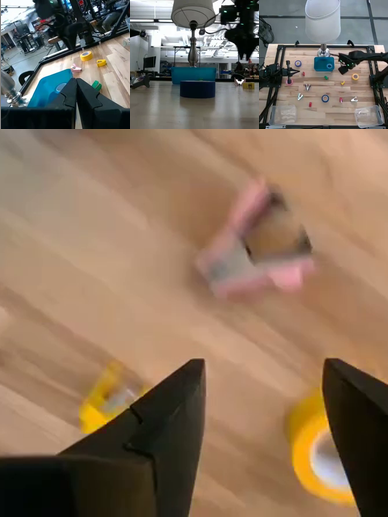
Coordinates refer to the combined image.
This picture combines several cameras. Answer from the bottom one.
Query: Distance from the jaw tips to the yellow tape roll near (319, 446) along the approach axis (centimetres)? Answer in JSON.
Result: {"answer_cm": 8.1}
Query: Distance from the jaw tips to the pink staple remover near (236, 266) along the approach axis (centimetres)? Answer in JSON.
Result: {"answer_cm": 9.7}
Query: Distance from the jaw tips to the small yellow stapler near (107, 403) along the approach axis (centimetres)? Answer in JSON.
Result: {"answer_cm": 9.0}
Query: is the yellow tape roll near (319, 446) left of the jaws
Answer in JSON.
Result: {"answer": false}
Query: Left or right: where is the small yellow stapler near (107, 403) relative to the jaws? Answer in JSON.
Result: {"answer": "left"}
